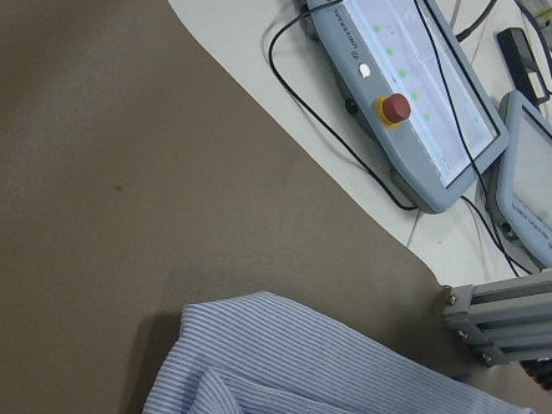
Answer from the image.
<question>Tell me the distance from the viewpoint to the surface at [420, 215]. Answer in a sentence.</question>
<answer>The distance between the lens and the surface at [420, 215] is 64.1 centimeters.</answer>
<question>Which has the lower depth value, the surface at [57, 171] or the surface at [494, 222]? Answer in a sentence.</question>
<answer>Weighing the surface at [57, 171] against the surface at [494, 222] for camera distance, the nearer is the surface at [57, 171].</answer>
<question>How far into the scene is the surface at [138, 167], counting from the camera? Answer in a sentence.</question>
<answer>The distance from the camera to the surface at [138, 167] is 31.7 centimeters.</answer>
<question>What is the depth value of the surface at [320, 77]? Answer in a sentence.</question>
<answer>Relative to the camera, the surface at [320, 77] sits at a depth of 59.9 centimeters.</answer>
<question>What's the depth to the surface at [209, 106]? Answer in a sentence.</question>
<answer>In camera coordinates, the surface at [209, 106] has a depth of 36.0 centimeters.</answer>
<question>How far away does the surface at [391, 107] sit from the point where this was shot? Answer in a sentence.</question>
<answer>The z-distance from the camera to the surface at [391, 107] is 57.8 centimeters.</answer>
